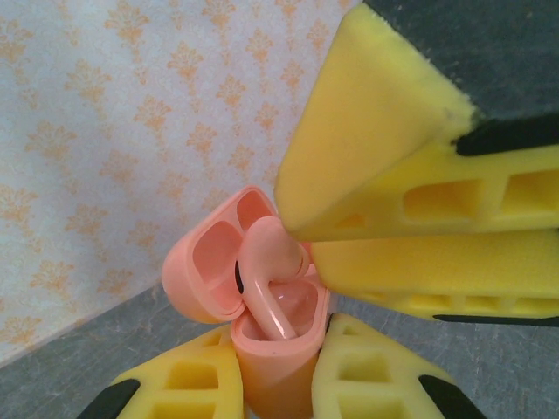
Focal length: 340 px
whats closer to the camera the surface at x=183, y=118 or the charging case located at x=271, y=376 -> charging case located at x=271, y=376
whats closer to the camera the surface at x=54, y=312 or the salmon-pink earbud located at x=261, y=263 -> salmon-pink earbud located at x=261, y=263
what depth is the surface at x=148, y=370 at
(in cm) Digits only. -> 6.5
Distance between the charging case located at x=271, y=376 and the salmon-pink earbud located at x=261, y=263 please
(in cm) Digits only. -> 2.4
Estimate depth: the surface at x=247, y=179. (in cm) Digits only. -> 68.5
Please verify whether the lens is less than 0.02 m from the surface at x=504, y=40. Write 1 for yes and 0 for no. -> 0
